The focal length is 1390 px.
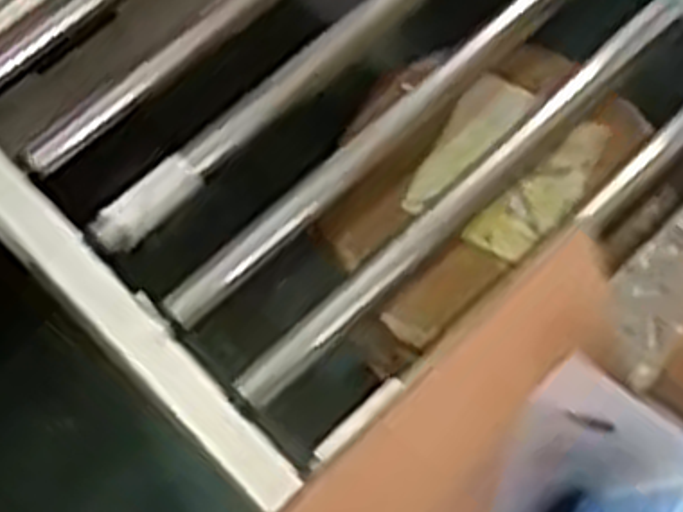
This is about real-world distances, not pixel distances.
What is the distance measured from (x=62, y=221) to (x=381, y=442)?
521mm

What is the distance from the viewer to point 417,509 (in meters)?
0.526

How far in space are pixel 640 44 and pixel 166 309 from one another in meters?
0.400

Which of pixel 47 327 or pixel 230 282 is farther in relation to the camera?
pixel 47 327

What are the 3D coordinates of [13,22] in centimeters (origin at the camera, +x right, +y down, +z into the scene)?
(-23.7, -16.9, 101.3)

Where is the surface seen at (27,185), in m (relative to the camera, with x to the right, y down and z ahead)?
(-0.213, -0.048, 0.959)

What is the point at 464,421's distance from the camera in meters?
0.504

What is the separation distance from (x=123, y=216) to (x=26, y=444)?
1.592 feet

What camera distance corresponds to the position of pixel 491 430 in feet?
1.699

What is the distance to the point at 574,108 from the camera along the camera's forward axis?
1.027 metres

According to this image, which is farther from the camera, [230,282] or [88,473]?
[88,473]

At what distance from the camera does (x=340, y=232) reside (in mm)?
1128

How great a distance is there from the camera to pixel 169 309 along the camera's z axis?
0.959 metres

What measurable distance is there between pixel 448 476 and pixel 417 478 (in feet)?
0.050

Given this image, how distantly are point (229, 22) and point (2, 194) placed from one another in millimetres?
209

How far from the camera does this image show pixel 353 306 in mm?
968

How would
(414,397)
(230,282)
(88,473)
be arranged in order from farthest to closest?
(88,473), (230,282), (414,397)

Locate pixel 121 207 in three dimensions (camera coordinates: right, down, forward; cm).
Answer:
(-15.1, -3.4, 96.8)

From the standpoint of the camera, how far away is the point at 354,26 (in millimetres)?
1013

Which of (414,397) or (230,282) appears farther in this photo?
(230,282)

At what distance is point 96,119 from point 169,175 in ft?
0.239

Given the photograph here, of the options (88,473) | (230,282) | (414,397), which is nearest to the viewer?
(414,397)

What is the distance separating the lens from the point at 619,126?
1.178 metres
